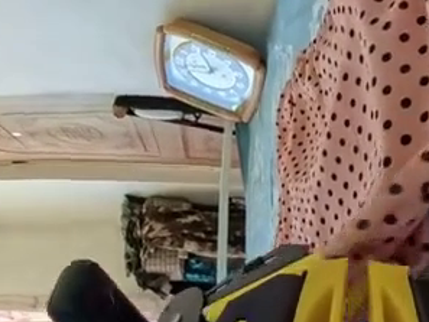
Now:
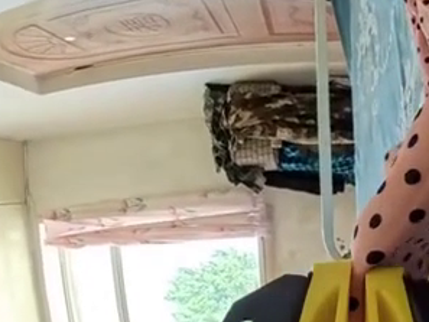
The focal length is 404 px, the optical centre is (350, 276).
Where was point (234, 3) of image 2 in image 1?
[160, 128]
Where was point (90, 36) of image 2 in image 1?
[33, 136]
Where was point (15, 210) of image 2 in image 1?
out of view
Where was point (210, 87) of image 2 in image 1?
[128, 198]
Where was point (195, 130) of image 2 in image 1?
[111, 236]
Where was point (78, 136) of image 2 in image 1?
[0, 226]
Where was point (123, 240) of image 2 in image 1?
out of view
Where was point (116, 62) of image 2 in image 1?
[49, 163]
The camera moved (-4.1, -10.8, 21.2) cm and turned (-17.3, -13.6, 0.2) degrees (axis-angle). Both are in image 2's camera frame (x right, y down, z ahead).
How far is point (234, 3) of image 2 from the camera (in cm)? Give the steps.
Match in image 1: (160, 128)
Lens distortion: too large to triangulate
Depth by eye ≈ 117.9 cm
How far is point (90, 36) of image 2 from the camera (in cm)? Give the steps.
Match in image 1: (33, 136)
Lens distortion: too large to triangulate
Depth by eye ≈ 122.2 cm
